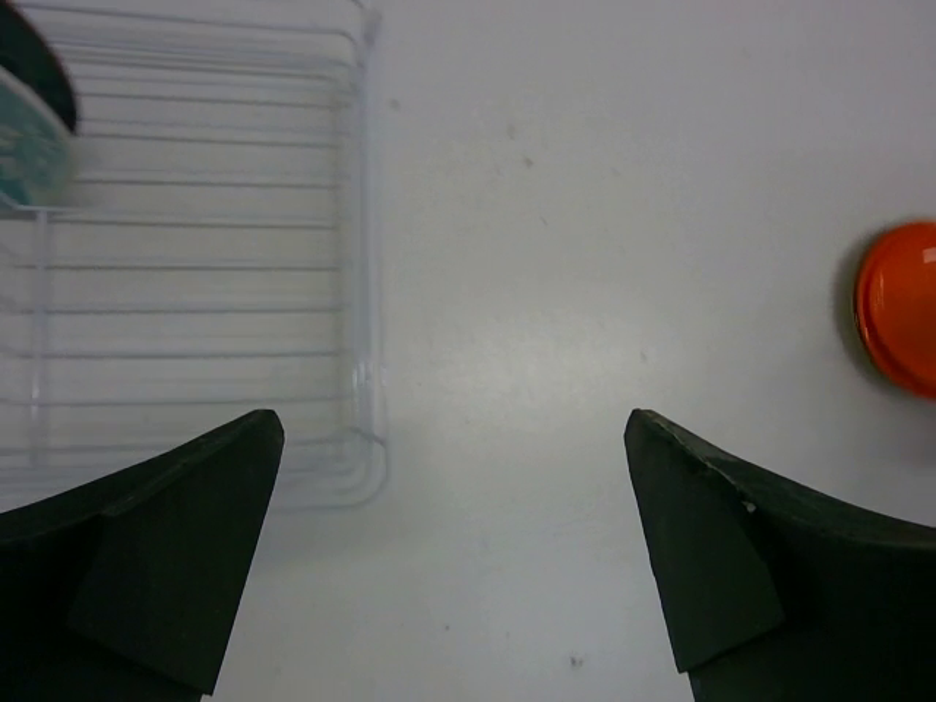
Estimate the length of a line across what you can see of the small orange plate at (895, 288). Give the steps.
Real span ≈ 12.3 cm
Edges: (895, 228), (895, 383)
Apparent span = 383 - 228 = 155 px
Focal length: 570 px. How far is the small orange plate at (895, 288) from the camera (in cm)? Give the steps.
Distance = focal length * real span / apparent span = 570 * 12.3 / 155 = 45.2 cm
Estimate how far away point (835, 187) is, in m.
0.47
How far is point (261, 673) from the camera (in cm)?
37.3
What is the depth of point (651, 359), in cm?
43.2
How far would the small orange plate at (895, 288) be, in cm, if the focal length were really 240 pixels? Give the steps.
Distance = focal length * real span / apparent span = 240 * 12.3 / 155 = 19.0 cm
